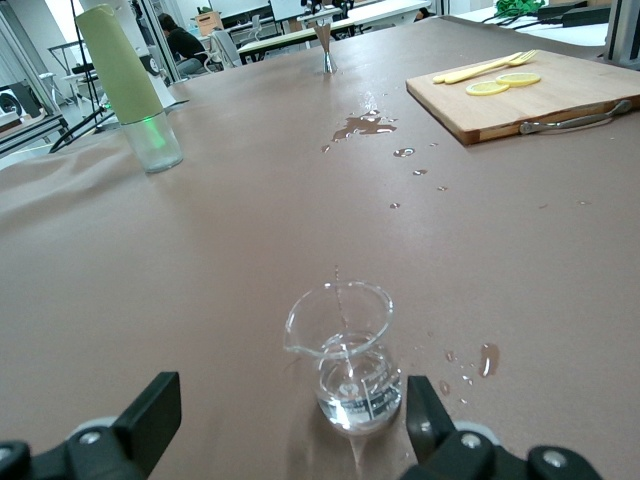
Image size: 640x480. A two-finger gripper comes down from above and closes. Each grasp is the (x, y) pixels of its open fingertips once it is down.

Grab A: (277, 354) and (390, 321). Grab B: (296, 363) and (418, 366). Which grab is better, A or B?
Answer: B

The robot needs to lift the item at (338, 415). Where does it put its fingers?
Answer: [[296, 390], [408, 352]]

